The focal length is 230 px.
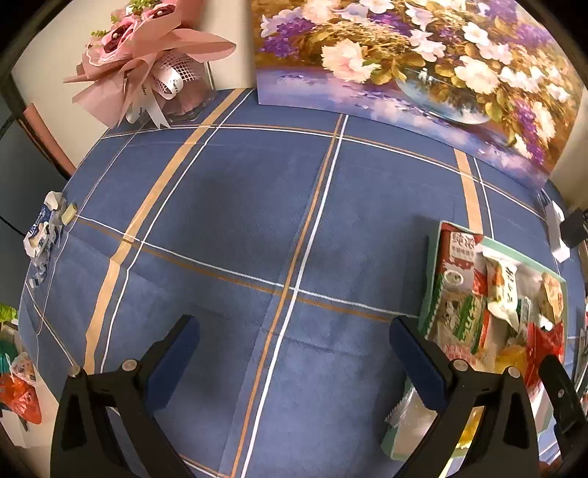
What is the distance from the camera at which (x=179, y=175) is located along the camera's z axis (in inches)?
11.22

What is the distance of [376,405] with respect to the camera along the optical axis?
0.159m

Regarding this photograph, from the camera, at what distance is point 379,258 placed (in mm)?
216

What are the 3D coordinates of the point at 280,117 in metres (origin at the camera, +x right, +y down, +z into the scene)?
(-0.020, -0.220, 0.321)

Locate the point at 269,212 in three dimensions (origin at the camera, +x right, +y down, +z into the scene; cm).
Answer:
(-2.5, -4.4, 24.5)

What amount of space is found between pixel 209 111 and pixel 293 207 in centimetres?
29.9

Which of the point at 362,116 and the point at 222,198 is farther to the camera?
the point at 362,116

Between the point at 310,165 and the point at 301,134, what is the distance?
6.9 cm

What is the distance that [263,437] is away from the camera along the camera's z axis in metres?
0.153

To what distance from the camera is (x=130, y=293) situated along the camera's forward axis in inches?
8.51

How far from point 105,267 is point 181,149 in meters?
0.221

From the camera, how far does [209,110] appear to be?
357 millimetres

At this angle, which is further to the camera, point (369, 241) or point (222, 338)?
point (369, 241)

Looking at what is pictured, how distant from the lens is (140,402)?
45 mm

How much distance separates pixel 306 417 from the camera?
16.0 centimetres

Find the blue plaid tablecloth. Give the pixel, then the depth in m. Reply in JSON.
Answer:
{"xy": [229, 205], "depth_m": 0.254}

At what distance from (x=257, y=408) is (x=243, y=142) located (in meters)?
0.335

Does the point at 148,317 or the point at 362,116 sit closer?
the point at 148,317
